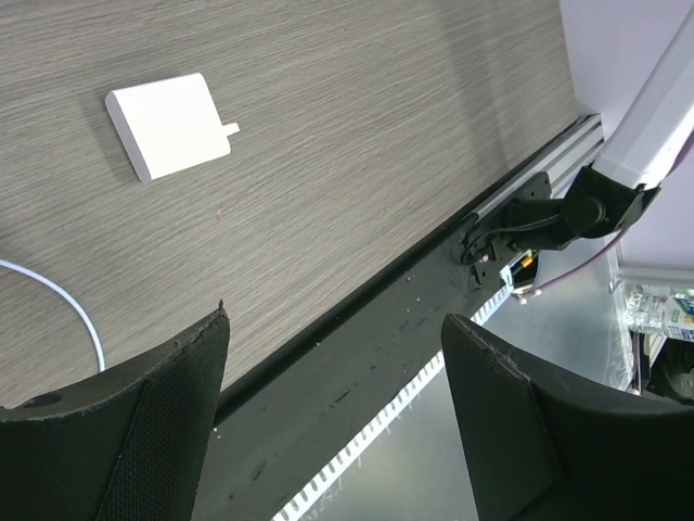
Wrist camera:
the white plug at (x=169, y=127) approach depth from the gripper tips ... 14.8 centimeters
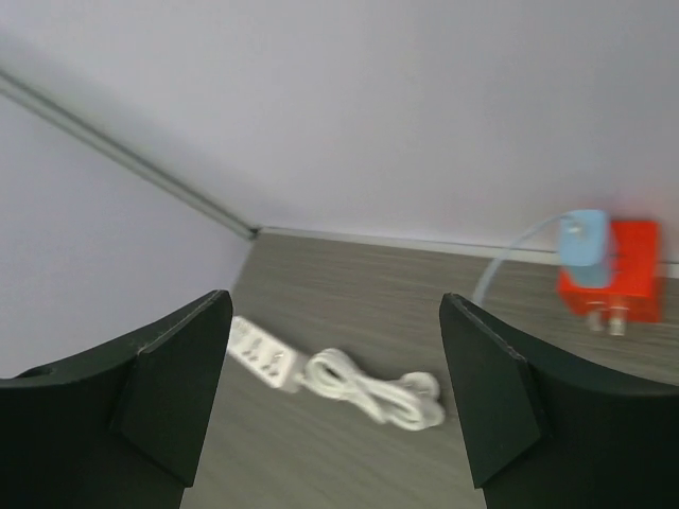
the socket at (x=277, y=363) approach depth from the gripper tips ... 14.1 centimeters
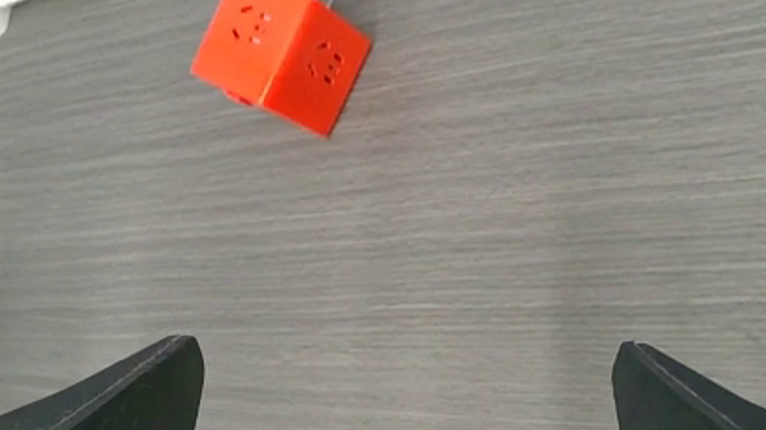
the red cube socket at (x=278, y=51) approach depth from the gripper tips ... 22.7 centimeters
